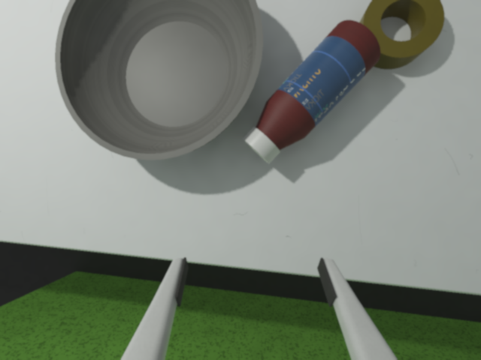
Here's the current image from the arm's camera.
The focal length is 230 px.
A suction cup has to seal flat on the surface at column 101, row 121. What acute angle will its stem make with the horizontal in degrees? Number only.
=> 33
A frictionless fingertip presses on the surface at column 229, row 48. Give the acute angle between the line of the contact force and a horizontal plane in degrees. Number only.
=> 47
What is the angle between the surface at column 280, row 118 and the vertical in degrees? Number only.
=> 69
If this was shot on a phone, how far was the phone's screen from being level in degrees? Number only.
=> 8
